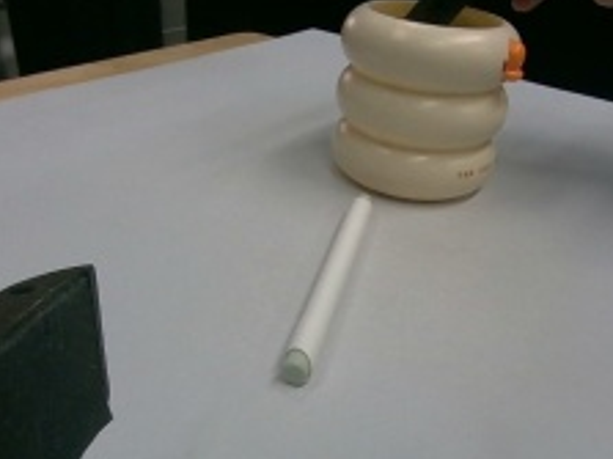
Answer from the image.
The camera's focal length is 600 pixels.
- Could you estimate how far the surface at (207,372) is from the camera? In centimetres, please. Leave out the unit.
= 22.3
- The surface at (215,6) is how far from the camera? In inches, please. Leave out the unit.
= 63.6
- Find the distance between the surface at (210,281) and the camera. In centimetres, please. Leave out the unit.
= 27.4
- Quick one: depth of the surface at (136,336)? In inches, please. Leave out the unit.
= 9.4
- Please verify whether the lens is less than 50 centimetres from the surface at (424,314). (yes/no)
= yes
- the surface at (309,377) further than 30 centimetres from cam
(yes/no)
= no
